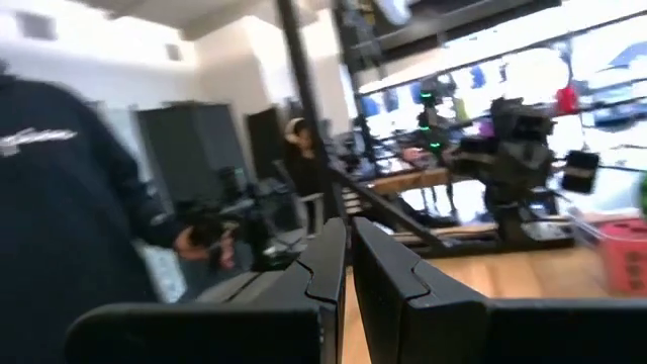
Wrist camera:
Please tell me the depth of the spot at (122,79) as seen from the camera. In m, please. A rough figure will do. 3.7
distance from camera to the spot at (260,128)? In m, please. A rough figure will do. 4.5
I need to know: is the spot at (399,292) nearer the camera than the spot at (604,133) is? yes
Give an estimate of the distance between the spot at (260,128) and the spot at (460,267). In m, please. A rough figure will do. 4.1
